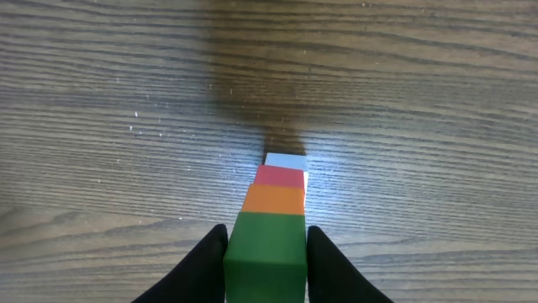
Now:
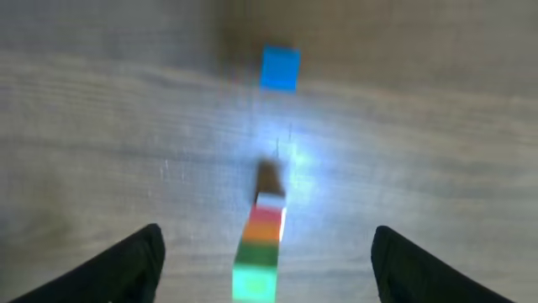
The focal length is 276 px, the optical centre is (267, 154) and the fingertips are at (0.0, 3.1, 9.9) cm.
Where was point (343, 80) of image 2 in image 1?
out of view
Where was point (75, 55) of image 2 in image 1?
out of view
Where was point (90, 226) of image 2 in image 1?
[46, 206]
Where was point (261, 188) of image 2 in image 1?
[270, 148]
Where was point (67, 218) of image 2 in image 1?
[15, 196]
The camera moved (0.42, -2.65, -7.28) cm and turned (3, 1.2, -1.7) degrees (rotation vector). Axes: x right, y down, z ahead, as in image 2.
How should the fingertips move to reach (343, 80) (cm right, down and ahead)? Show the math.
Match in image 1: out of view, so can't triangulate
Depth ≈ 22.0 cm
Right of the camera = (x − centre x) × depth / focal length = (343 − 267) × 22.0 / 276 = 6.1 cm
Down from the camera = (y − centre y) × depth / focal length = (80 − 154) × 22.0 / 276 = -5.9 cm
Offset = (right, down, depth) − fingertips = (6.1, -5.9, 22.0) − (0.0, 3.1, 9.9) = (6.1, -9.0, 12.1) cm
Between the fingers? no
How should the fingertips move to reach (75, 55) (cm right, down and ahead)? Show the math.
Match in image 1: out of view, so can't triangulate
Depth ≈ 23.0 cm
Right of the camera ≈ -16.2 cm
Down from the camera ≈ -8.3 cm
Offset = (right, down, depth) − fingertips = (-16.2, -8.3, 23.0) − (0.0, 3.1, 9.9) = (-16.2, -11.4, 13.1) cm
Between the fingers? no
